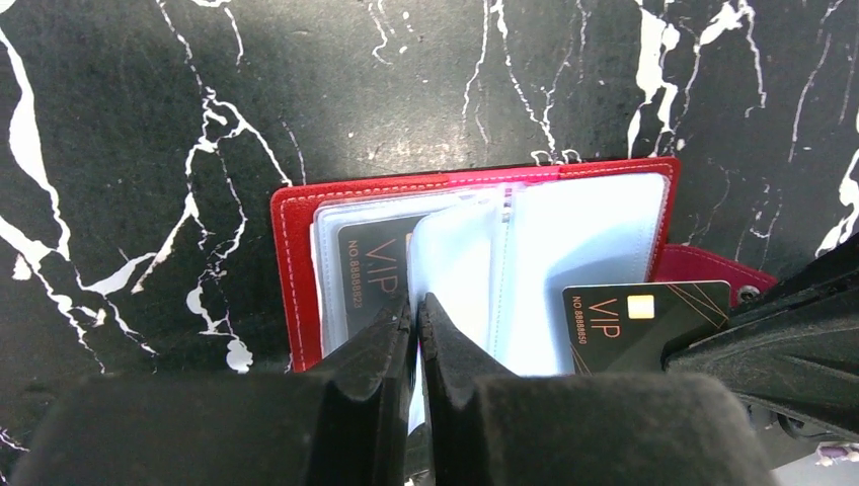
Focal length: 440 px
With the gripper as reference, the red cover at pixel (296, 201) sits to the left.
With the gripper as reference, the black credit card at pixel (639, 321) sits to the right.
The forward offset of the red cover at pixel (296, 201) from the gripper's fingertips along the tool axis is 17 millimeters.
